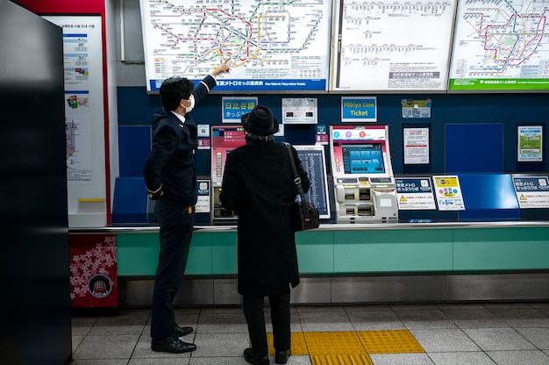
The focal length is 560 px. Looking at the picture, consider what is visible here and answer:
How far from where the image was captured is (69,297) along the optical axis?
355cm

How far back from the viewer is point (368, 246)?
4.51 metres

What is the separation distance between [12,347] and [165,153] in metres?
1.43

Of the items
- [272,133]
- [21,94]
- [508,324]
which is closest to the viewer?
[21,94]

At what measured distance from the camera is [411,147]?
16.5ft

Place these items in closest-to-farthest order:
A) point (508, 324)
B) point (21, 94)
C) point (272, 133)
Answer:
point (21, 94), point (272, 133), point (508, 324)

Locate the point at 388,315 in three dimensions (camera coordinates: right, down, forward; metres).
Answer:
(0.93, 1.08, 4.53)

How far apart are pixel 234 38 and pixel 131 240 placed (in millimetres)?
1904

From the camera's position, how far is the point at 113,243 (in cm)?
440

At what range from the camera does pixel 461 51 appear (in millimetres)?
4887

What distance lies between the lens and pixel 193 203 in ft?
12.5

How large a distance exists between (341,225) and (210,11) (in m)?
2.10

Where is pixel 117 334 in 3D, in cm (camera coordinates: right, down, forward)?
(-116, 112, 410)

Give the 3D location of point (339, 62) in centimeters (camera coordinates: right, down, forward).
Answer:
(57, -104, 484)

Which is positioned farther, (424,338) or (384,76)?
(384,76)

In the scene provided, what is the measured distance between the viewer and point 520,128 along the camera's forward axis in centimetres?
508

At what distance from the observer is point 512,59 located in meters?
4.92

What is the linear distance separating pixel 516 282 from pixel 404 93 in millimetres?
1927

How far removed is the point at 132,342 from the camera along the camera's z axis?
3959 millimetres

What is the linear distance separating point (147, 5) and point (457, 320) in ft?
11.8

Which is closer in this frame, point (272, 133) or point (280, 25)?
point (272, 133)

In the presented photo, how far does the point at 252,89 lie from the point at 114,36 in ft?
4.13

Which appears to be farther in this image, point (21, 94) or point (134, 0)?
point (134, 0)
